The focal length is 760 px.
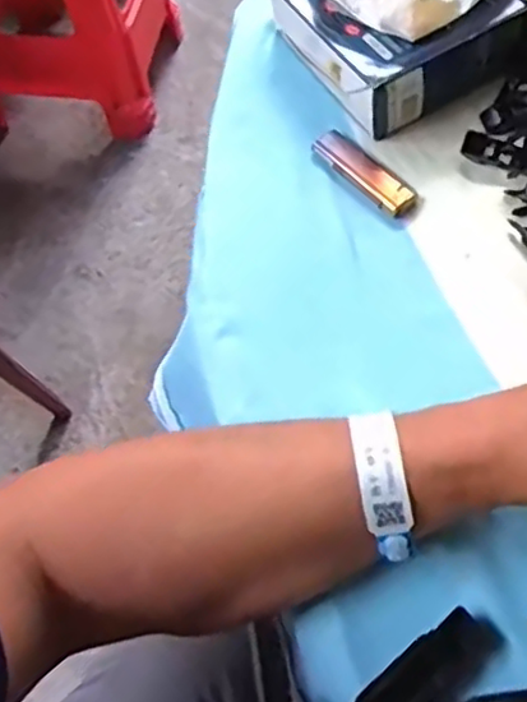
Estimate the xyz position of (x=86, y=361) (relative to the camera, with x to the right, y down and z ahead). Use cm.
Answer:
(-33.0, 1.1, 148.6)

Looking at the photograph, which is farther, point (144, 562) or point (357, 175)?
point (357, 175)

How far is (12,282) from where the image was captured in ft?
5.033

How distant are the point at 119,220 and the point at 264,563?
130.4cm

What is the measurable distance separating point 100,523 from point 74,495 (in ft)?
0.057

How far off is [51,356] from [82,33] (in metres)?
0.694

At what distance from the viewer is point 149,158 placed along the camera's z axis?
166.2 centimetres

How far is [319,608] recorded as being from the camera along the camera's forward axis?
0.398 metres

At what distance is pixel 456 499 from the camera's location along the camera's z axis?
351mm

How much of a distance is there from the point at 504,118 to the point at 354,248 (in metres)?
0.149

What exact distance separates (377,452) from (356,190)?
0.681 ft

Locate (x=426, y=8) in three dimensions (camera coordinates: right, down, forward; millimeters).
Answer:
(107, -224, 461)

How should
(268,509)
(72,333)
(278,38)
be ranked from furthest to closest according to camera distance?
1. (72,333)
2. (278,38)
3. (268,509)

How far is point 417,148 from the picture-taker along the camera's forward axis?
501mm

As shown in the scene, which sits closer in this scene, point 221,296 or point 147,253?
point 221,296

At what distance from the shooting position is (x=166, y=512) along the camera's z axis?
1.213 ft

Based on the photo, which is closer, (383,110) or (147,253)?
(383,110)

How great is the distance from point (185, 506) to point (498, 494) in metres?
0.140

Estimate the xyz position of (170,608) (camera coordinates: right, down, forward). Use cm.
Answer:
(-4.1, 11.2, 37.5)

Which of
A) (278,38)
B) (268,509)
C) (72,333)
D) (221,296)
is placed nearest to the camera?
(268,509)

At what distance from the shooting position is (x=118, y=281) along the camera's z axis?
1513 mm

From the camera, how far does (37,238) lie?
5.124 feet

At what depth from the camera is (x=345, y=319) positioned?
18.05 inches
